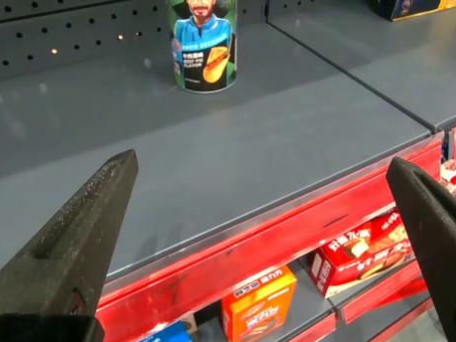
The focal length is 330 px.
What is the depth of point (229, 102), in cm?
32.8
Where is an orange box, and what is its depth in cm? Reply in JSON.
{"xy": [254, 308], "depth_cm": 42.2}
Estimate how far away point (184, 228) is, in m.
0.225
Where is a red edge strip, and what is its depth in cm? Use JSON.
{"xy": [319, 331], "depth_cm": 56.3}
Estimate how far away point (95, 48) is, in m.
0.385
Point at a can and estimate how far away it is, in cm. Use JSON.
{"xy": [202, 19], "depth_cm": 29.6}
